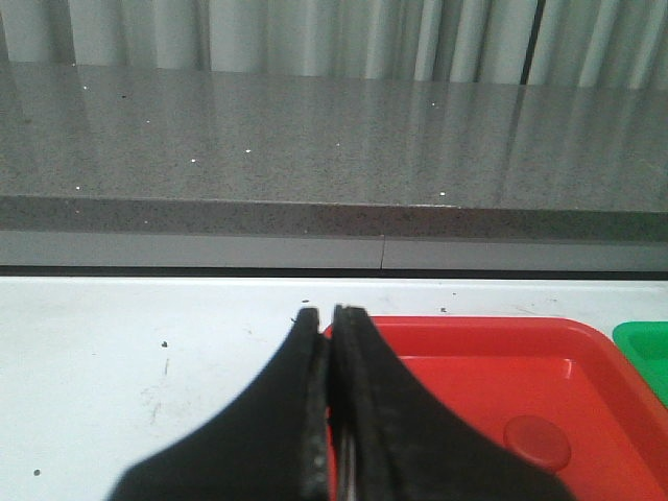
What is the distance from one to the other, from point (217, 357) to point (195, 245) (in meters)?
0.148

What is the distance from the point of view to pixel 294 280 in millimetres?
583

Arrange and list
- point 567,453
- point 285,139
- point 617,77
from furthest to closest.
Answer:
1. point 617,77
2. point 285,139
3. point 567,453

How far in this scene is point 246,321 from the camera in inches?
20.18

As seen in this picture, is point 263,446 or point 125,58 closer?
point 263,446

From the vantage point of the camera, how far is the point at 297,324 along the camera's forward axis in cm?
11.5

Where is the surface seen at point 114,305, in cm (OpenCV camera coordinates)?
(-22.5, 8.0, 52.6)

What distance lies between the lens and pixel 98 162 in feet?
2.005

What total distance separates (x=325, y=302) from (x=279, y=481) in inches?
19.31

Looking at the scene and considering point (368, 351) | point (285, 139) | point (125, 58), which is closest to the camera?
point (368, 351)

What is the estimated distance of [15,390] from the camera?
0.418 m

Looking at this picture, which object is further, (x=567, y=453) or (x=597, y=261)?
(x=597, y=261)

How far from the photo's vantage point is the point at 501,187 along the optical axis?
60.4cm

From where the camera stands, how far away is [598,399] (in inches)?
17.20

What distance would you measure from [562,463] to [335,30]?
3.288 ft

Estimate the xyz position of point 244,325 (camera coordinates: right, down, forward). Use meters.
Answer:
(-0.089, 0.097, 0.507)

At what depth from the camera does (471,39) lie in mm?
1117

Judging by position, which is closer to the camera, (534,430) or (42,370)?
(534,430)

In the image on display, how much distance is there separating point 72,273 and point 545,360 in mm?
500

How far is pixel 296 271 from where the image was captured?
0.594 m

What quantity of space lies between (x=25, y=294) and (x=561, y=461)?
51.3cm

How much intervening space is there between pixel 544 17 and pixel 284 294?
907 mm

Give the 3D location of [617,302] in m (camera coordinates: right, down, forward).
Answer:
(0.313, 0.083, 0.573)
